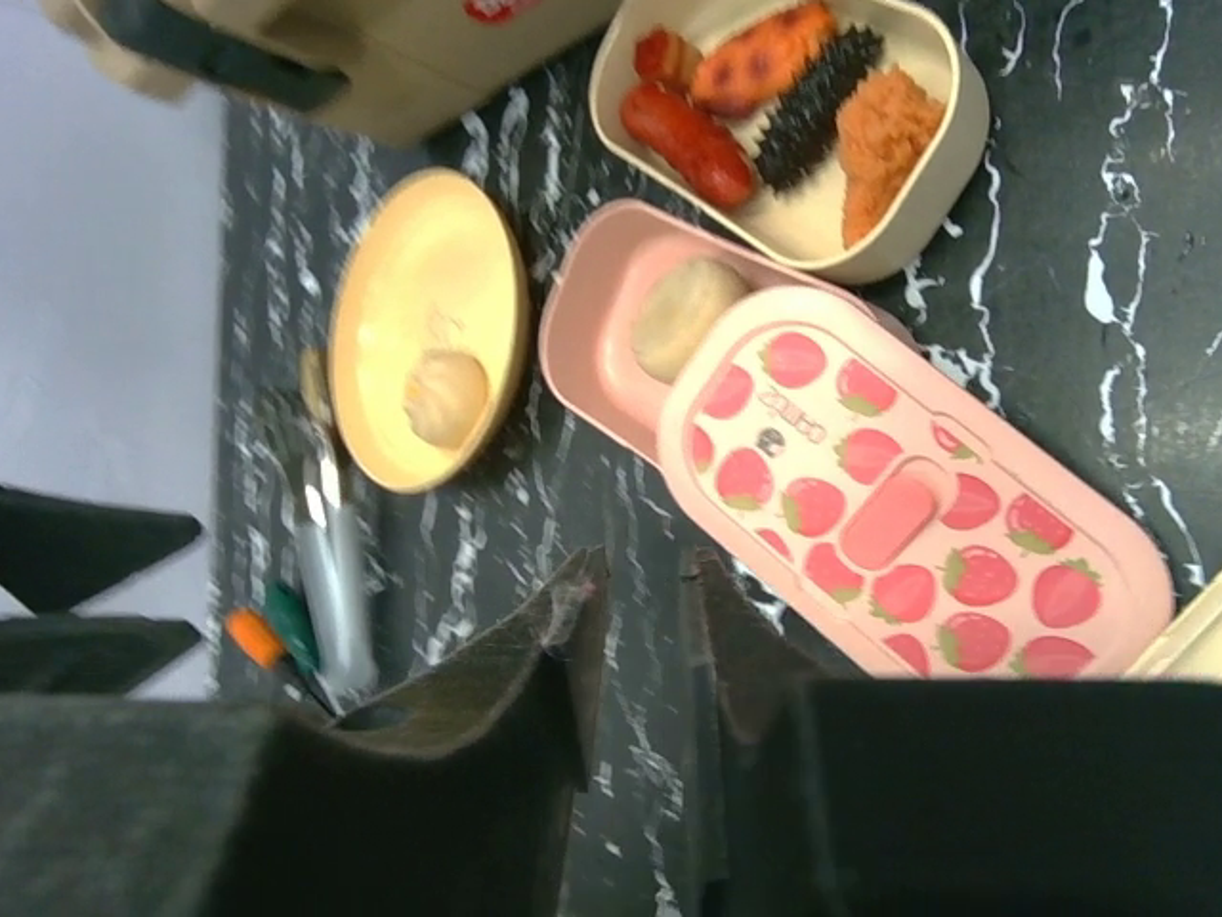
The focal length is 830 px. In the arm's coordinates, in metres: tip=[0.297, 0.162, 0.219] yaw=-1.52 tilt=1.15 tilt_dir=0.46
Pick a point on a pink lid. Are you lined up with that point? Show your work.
Pink lid: pixel (925, 533)
Going straight down, the gripper lands at: (993, 562)
Error right in the picture ≈ -0.021 m
Error up in the picture ≈ 0.010 m
Picture right, in the arm's axes = (cos(yaw), sin(yaw)) = (cos(-1.52), sin(-1.52)) = (0.051, -0.999)
Picture up, in the arm's axes = (-sin(yaw), cos(yaw)) = (0.999, 0.051)
Move = error right × picture right + error up × picture up = -0.021 × (0.051, -0.999) + 0.010 × (0.999, 0.051) = (0.009, 0.021) m
Goal = tip + move = (0.297, 0.162) + (0.009, 0.021) = (0.306, 0.183) m
Length of the move = √(0.009² + 0.021²) = 0.023 m
Lined up (within 0.02 m)? 0.023 ≥ 0.02, so no
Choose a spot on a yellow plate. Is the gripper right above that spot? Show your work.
Yellow plate: pixel (434, 295)
Going straight down, the gripper lands at: (993, 562)
Error right in the picture ≈ -0.361 m
Error up in the picture ≈ 0.176 m
Picture right, in the arm's axes = (cos(yaw), sin(yaw)) = (cos(-1.52), sin(-1.52)) = (0.051, -0.999)
Picture up, in the arm's axes = (-sin(yaw), cos(yaw)) = (0.999, 0.051)
Move = error right × picture right + error up × picture up = -0.361 × (0.051, -0.999) + 0.176 × (0.999, 0.051) = (0.157, 0.370) m
Goal = tip + move = (0.297, 0.162) + (0.157, 0.370) = (0.454, 0.532) m
Length of the move = √(0.157² + 0.370²) = 0.402 m
Lined up (within 0.02 m)? 0.402 ≥ 0.02, so no
